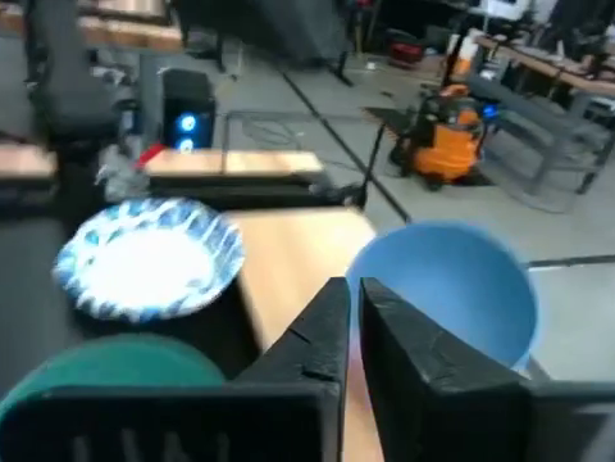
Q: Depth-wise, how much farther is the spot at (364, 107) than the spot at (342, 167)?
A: 113cm
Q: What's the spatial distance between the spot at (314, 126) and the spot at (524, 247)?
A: 182cm
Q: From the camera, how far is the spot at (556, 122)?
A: 288cm
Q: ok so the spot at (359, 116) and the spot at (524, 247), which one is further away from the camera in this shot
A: the spot at (359, 116)
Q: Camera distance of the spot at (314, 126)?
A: 335cm
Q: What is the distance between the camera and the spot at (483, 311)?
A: 33cm
